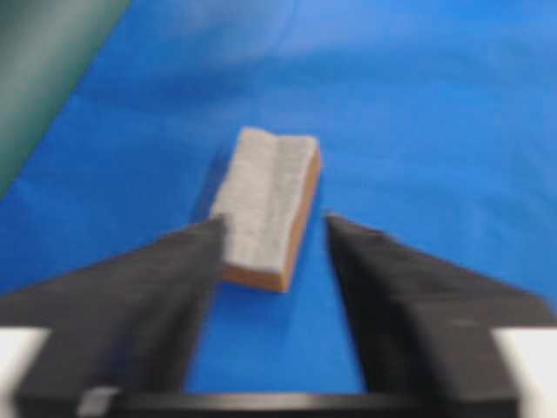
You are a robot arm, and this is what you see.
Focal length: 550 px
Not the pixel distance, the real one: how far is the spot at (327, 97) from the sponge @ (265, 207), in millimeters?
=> 141 mm
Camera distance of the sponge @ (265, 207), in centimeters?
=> 33.1 cm
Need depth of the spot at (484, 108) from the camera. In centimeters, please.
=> 41.2 cm
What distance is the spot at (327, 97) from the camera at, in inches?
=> 17.0 in
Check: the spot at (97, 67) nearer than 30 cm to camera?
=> nope
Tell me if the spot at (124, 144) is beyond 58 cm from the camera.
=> nope
